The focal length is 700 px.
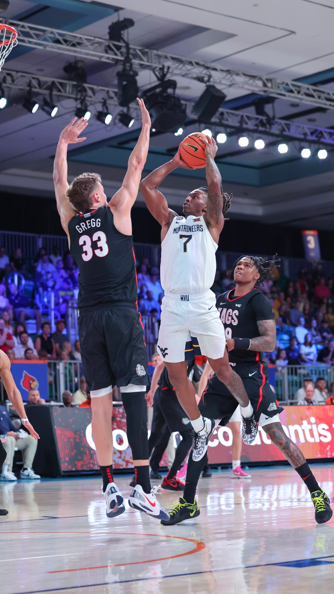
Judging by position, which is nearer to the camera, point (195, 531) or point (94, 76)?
point (195, 531)

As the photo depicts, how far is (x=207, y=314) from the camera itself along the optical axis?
5.19m

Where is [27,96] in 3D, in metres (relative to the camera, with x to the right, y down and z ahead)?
(-2.96, -4.23, 14.84)

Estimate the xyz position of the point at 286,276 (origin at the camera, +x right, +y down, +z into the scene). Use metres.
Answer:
(4.46, -0.76, 26.28)

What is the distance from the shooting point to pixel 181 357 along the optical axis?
525cm

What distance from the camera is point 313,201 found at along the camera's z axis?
24562mm

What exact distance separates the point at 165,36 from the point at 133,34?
0.64 metres

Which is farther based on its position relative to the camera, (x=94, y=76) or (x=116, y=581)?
(x=94, y=76)

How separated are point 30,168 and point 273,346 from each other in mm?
17139

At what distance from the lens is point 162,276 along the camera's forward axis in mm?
5457

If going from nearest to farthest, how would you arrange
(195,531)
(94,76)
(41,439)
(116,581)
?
(116,581) < (195,531) < (41,439) < (94,76)

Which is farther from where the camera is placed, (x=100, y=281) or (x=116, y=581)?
(x=100, y=281)

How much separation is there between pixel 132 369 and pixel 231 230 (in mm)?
21938

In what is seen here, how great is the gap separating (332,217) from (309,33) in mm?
14567

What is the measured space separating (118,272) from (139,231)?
1960 cm

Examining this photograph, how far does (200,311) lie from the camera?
5188 mm

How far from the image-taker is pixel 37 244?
822 inches

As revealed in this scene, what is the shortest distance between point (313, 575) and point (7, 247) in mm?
18028

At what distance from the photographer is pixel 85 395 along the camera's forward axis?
1340 cm

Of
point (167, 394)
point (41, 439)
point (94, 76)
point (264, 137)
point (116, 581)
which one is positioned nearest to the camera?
point (116, 581)

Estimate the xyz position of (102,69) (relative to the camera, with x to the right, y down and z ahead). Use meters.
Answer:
(-1.36, -4.79, 14.75)

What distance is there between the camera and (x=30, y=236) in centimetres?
2083

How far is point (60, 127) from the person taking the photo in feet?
55.6
